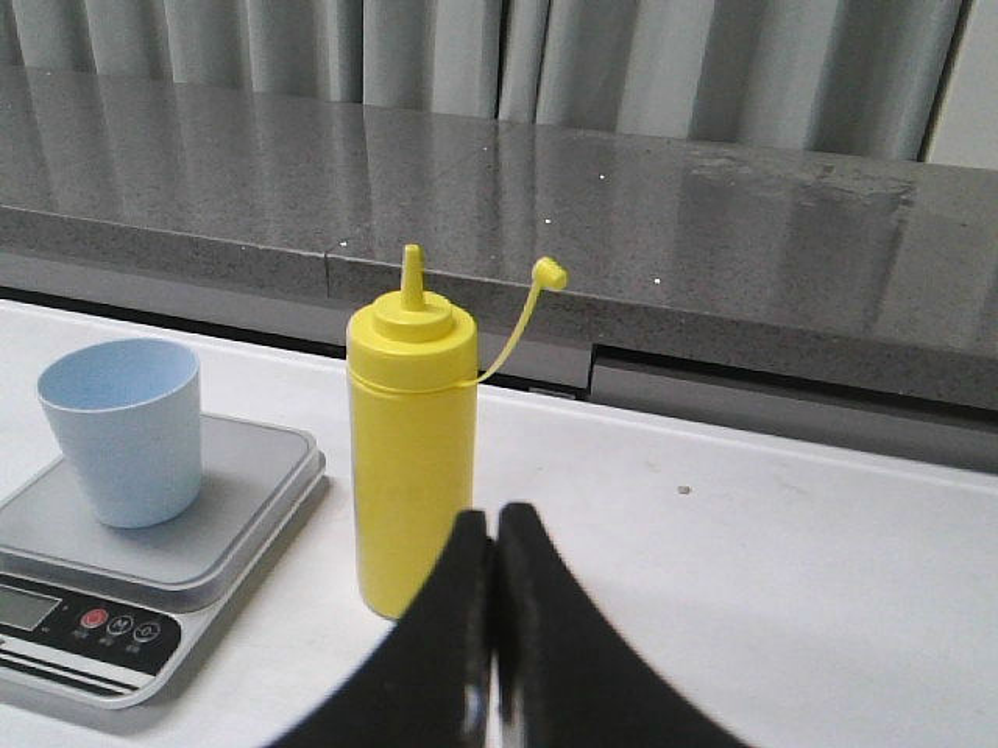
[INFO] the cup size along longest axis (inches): 4.0
